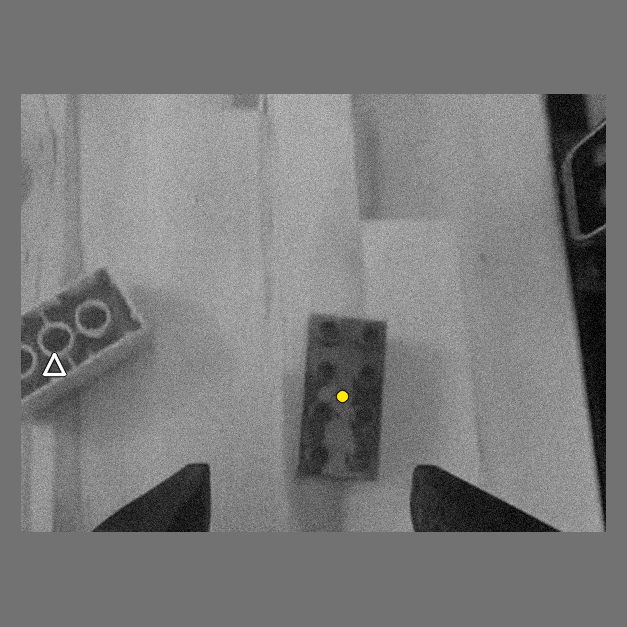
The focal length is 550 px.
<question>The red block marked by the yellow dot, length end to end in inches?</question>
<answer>2.5 in</answer>
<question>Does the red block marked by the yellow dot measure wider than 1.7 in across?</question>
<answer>no</answer>
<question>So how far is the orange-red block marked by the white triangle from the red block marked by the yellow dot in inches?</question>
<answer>4.4 in</answer>
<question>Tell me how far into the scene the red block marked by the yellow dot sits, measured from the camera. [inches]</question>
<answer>8.4 in</answer>
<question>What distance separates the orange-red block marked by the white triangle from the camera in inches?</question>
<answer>8.4 in</answer>
